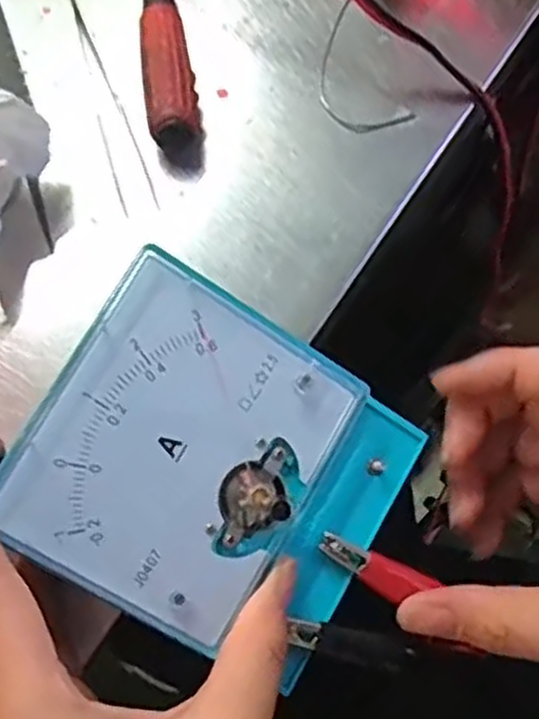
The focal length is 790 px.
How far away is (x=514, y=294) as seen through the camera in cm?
53.8

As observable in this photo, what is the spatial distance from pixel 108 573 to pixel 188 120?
0.167 meters

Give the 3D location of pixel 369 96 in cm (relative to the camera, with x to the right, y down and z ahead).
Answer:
(3.9, -10.2, 32.1)

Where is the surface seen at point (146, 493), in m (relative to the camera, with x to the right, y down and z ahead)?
(-0.037, 0.041, 0.236)

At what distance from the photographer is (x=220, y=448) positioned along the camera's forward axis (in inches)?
9.63

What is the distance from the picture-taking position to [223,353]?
24.9 centimetres

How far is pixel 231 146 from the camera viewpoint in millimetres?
317

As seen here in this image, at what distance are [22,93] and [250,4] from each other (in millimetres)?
99

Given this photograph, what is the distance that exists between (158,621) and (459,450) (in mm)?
114

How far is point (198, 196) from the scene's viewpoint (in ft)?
1.016

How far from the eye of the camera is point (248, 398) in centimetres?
24.9

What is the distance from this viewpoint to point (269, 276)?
0.299 m

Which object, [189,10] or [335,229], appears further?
[189,10]

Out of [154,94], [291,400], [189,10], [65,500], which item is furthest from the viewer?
[189,10]

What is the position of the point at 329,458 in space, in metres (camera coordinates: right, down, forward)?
(0.020, 0.033, 0.256)

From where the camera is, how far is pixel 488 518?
288 mm

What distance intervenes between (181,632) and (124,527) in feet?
0.118

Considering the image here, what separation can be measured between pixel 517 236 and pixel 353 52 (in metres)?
0.199

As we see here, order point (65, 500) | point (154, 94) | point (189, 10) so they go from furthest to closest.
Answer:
point (189, 10), point (154, 94), point (65, 500)

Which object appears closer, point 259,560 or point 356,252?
point 259,560

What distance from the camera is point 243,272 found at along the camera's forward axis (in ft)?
0.984

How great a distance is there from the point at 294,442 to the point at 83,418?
0.066 m

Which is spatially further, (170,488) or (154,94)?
(154,94)
